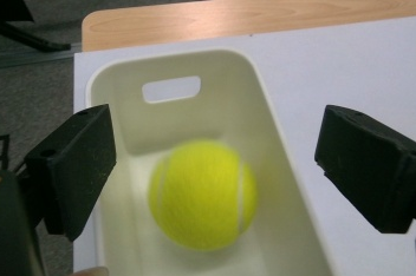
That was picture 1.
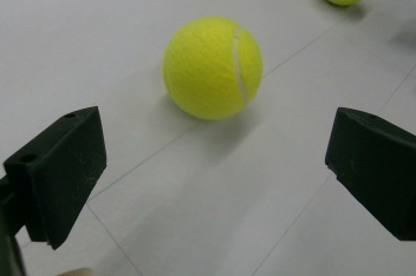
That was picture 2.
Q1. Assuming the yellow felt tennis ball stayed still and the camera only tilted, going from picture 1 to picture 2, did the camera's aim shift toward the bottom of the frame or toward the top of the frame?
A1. toward the bottom of the frame

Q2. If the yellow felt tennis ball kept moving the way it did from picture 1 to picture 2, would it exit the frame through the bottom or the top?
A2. the top

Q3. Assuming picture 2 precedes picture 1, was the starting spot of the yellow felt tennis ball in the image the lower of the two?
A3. no

